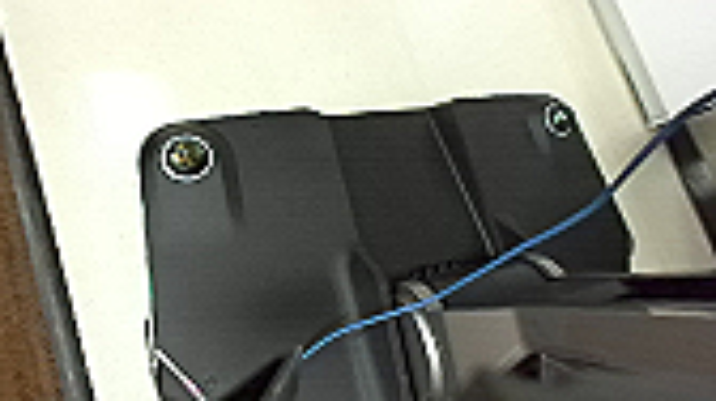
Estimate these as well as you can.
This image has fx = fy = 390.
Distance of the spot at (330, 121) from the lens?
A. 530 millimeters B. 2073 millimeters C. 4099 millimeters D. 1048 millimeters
A.
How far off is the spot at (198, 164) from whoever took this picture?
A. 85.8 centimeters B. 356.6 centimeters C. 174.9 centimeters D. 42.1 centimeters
D.
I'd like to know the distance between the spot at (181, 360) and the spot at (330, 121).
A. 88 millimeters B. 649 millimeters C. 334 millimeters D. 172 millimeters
C.
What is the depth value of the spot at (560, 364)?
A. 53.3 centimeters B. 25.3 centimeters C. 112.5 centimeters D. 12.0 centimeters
B.
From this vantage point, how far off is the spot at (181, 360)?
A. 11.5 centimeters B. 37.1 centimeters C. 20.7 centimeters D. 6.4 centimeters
B.
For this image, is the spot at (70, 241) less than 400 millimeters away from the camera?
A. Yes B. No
B.
